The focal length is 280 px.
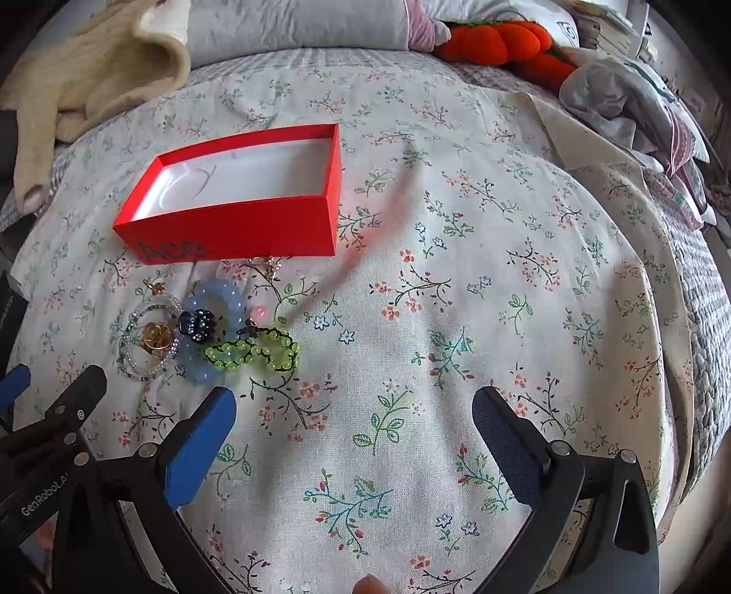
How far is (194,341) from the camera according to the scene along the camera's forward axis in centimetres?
16.5

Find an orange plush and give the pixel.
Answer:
[499, 39]

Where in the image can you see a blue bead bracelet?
[205, 365]

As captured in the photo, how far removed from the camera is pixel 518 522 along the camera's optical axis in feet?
0.371

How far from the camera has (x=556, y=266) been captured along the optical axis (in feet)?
0.658

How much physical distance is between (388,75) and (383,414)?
0.472 metres

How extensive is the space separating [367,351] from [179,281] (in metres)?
0.162

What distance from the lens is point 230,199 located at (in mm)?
182

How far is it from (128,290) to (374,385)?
224mm

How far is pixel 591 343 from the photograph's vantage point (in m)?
0.169

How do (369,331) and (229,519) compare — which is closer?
(229,519)

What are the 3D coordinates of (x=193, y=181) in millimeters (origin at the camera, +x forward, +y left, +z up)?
(200, 146, 114)

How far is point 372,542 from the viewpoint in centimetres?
11.4

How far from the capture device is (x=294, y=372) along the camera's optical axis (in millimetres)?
161

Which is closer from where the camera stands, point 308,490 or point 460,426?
point 308,490

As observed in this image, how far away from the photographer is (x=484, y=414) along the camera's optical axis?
94 millimetres

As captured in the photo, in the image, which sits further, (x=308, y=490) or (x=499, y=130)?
(x=499, y=130)

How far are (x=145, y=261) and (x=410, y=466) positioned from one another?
0.263 metres

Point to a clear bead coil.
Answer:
(137,365)

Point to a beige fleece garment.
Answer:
(87, 78)

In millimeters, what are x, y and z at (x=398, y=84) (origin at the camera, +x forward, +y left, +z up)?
(332, -64, 352)

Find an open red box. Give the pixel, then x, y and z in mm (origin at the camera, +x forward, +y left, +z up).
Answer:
(238,228), at (170, 79, 54)
